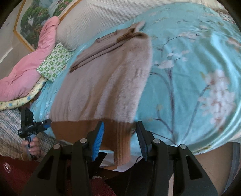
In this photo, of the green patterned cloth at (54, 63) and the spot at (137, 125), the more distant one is the green patterned cloth at (54, 63).
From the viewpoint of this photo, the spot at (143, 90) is 126mm away.
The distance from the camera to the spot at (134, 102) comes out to 119mm.
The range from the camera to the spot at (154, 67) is 135mm.
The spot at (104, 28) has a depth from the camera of 560mm.
